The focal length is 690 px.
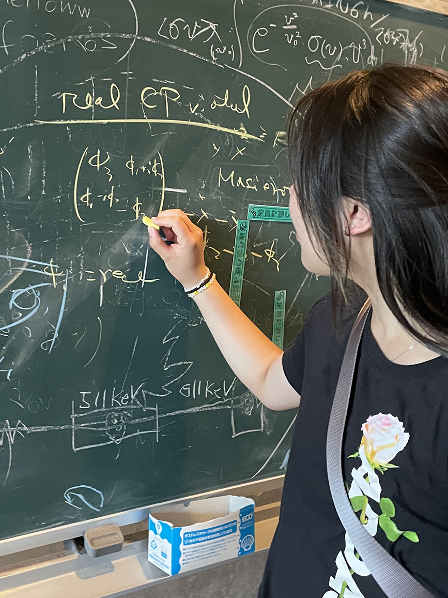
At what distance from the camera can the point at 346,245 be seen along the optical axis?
1.05 meters

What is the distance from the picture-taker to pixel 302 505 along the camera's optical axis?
122cm

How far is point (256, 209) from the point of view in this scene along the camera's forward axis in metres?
1.67

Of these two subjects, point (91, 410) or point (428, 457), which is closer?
point (428, 457)

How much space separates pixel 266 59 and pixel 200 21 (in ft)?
0.67

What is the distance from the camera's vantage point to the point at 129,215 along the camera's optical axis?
4.81 feet

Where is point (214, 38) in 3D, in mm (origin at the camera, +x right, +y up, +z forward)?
(-21, 584, 1512)

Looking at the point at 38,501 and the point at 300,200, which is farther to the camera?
the point at 38,501

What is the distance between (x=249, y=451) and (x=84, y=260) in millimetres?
703

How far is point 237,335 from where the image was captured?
1.51 metres

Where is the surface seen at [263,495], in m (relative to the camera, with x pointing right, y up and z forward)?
(0.11, -0.55, 1.98)

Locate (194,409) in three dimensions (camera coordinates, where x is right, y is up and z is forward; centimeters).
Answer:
(-7, -26, 168)

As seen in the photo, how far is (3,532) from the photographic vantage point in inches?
56.9

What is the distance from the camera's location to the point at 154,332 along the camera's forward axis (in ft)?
5.17

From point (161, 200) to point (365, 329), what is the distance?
564 millimetres

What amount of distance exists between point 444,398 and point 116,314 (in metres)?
0.75

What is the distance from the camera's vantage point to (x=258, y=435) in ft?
5.97

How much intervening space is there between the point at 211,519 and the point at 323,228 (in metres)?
0.94

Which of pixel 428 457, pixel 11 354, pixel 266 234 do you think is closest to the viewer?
pixel 428 457

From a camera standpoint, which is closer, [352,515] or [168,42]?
[352,515]

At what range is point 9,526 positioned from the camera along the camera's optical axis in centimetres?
145

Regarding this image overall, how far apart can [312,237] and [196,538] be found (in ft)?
2.79

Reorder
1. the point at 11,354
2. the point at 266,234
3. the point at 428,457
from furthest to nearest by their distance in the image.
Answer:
the point at 266,234 → the point at 11,354 → the point at 428,457
